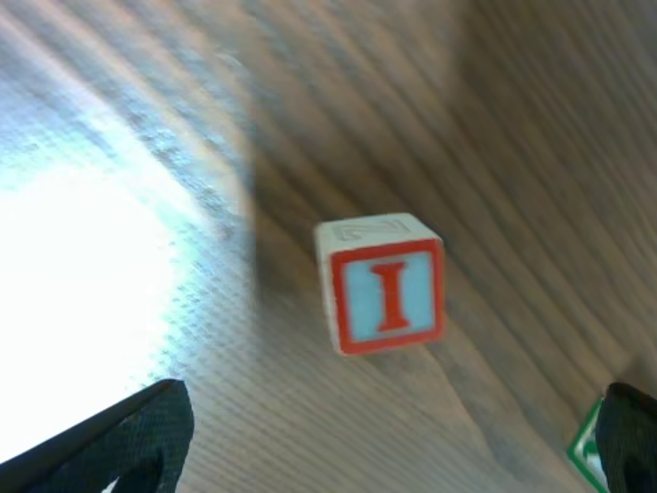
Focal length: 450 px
To get the tool pointing straight at the block at <379, 251>, which way do I go and by how much (cm)? Positive means left and up.
[+0.2, +2.1]
How far from the camera would you say the block at <379, 251> is (cm)?
11.3
